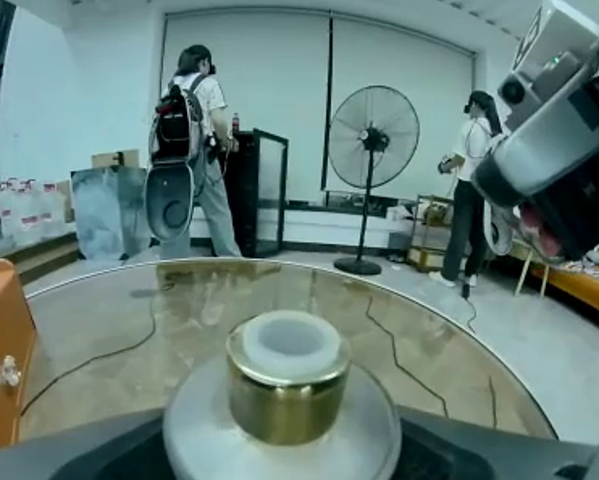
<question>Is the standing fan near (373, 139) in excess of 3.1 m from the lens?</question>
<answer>No.</answer>
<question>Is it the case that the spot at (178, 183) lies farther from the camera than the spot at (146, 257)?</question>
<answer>No.</answer>
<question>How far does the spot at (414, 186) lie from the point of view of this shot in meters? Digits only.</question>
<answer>2.71</answer>
